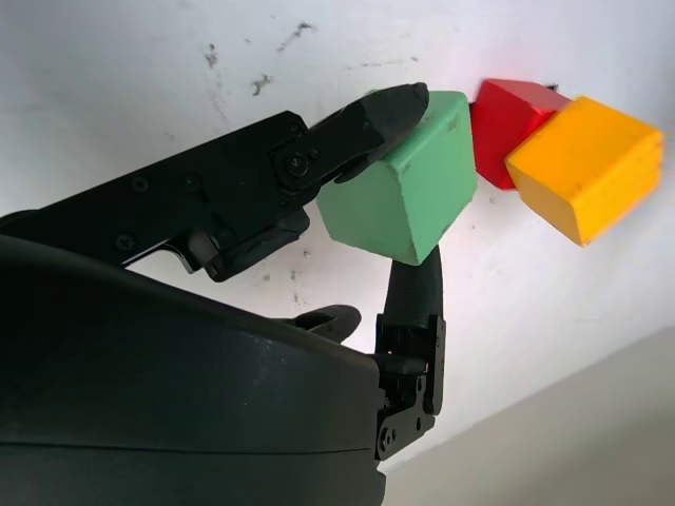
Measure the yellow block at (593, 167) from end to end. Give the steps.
Physical size ≈ 6.1 cm
Edges: (551, 119), (630, 209)
Size in pixels = √((630 - 551)² + (209 - 119)²) = 120 px
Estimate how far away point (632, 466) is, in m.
0.75
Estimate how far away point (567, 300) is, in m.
0.51
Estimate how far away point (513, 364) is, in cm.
57.6
